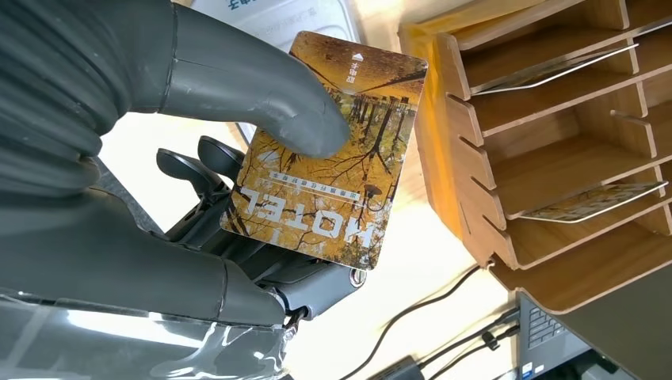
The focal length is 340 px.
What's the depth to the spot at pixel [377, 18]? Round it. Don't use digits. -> twenty-seven centimetres
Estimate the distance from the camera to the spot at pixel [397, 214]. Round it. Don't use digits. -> thirty-four centimetres
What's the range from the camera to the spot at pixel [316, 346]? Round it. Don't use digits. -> thirty-nine centimetres
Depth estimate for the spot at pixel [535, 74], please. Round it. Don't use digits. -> twenty centimetres
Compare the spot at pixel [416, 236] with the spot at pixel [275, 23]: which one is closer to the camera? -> the spot at pixel [275, 23]
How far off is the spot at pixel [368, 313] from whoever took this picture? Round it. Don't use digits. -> thirty-nine centimetres
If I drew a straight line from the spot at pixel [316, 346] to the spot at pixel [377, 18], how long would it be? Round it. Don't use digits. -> thirty-four centimetres
